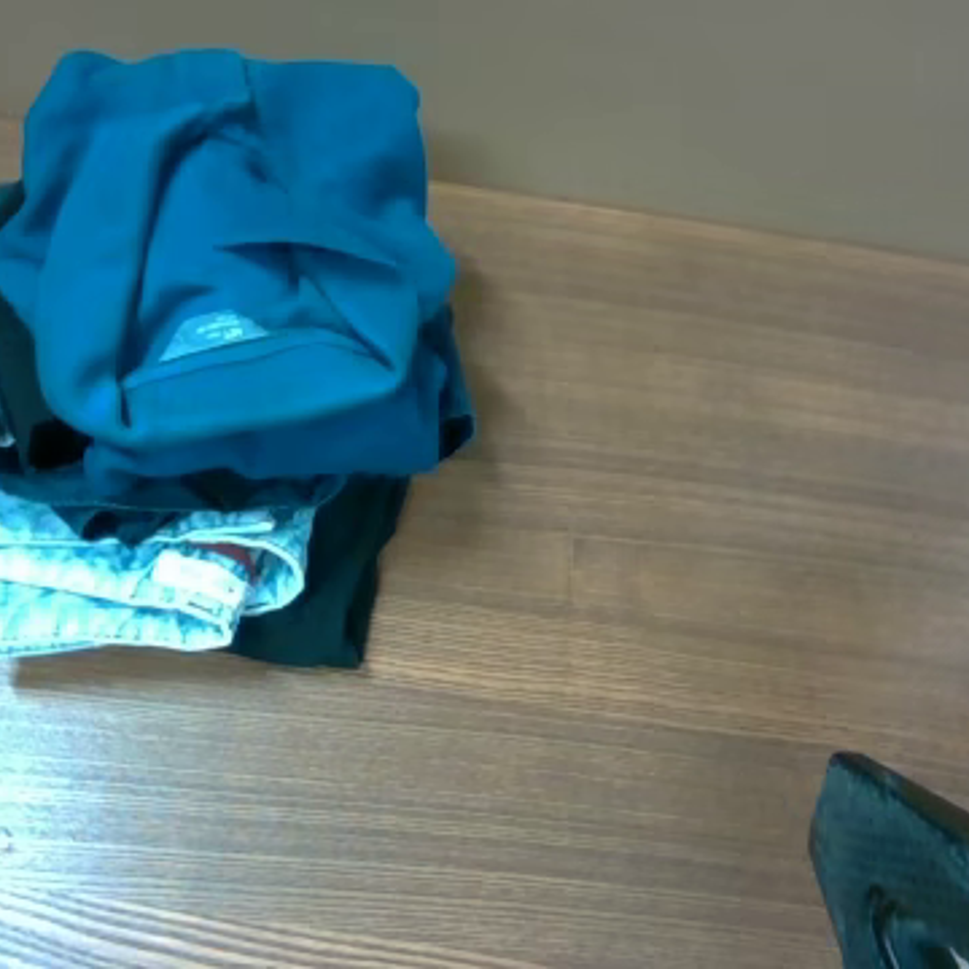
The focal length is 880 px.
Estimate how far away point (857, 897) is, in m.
0.09
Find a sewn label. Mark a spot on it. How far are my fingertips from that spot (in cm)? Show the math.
Where the fingertips would meet: pixel (388, 796), depth ≈ 9.5 cm
Sewn label: pixel (184, 574), depth ≈ 41.2 cm
Forward = object depth − fingertip depth = 41.2 − 9.5 = 31.7 cm
Right of the fingertips ≈ -9.9 cm
Down from the fingertips ≈ 0.8 cm
Straight-line distance = √(forward² + right² + down²) = √(31.7² + (-9.9)² + 0.8²) = 33.2 cm
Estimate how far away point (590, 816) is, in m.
0.43
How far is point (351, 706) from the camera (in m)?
0.44
